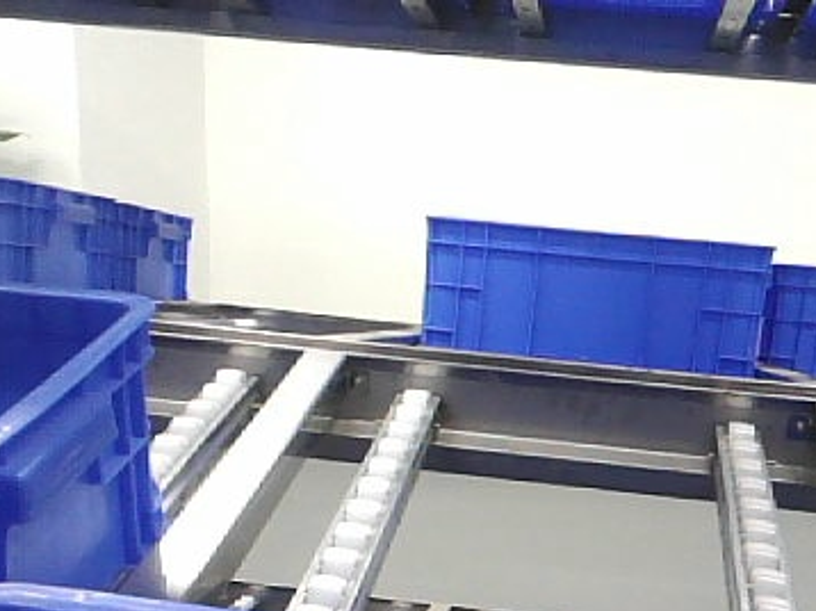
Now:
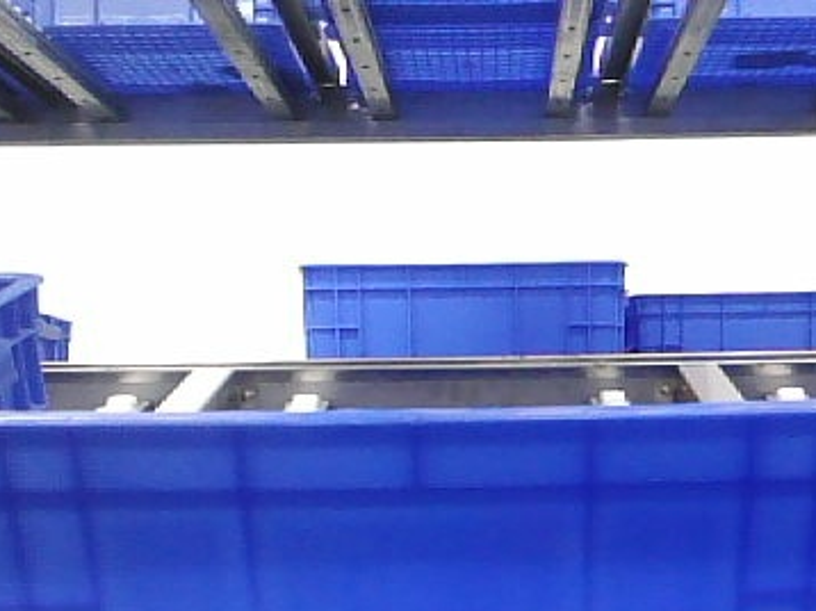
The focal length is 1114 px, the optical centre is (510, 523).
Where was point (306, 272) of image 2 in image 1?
[433, 223]
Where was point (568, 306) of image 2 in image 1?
[706, 289]
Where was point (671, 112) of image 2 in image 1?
out of view
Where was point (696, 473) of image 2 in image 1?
out of view
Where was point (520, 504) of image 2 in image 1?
out of view
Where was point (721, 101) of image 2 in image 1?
out of view
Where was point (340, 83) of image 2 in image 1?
out of view
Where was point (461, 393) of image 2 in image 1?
[579, 405]
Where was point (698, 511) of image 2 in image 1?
out of view
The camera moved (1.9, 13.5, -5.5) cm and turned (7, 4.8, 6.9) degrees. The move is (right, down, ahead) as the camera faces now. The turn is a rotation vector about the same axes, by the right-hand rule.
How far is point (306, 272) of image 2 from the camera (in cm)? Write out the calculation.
Same point in image 1: (433, 223)
Lens distortion: small
Without the rotation = (433, 223) rotated by (-7, -4.8, -6.9) degrees = (315, 379)
Shift in y = 379 - 272 = 107 px
Pixels from centre = 379 - 523 = -144 px
Depth = (focal length * move down - pixels from centre * move ahead) / shift = (1114 * 13.5 - (-144) * (-5.5)) / 107 = (15039 - 792) / 107 = 14247 / 107 = 133.1 cm
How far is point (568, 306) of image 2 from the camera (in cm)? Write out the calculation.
Same point in image 1: (706, 289)
Lens distortion: small
Without the rotation = (706, 289) rotated by (-7, -4.8, -6.9) degrees = (588, 414)
Shift in y = 414 - 306 = 108 px
Pixels from centre = 414 - 523 = -109 px
Depth = (focal length * move down - pixels from centre * move ahead) / shift = (1114 * 13.5 - (-109) * (-5.5)) / 108 = (15039 - 599.5) / 108 = 14439.5 / 108 = 133.7 cm
